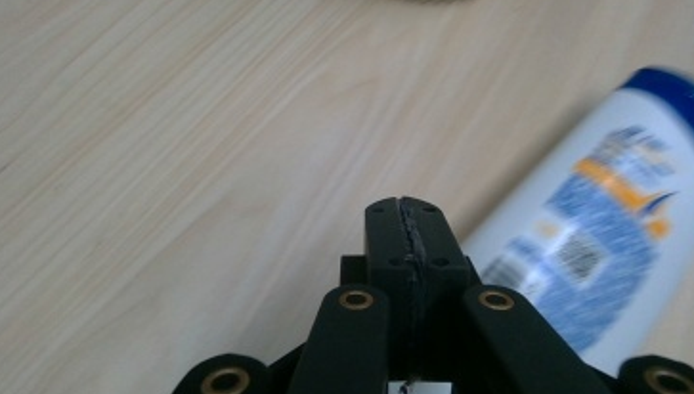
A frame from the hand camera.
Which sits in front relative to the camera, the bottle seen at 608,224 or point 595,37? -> the bottle seen at 608,224
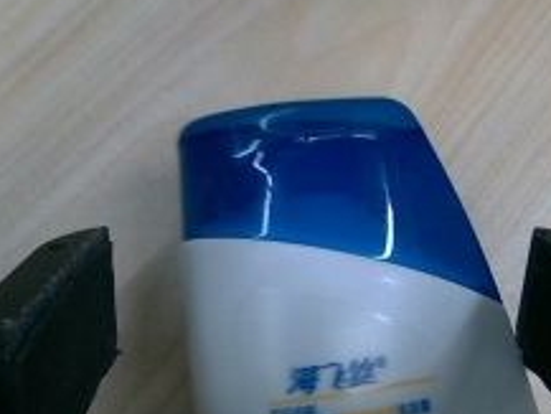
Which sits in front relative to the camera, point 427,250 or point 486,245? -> point 427,250
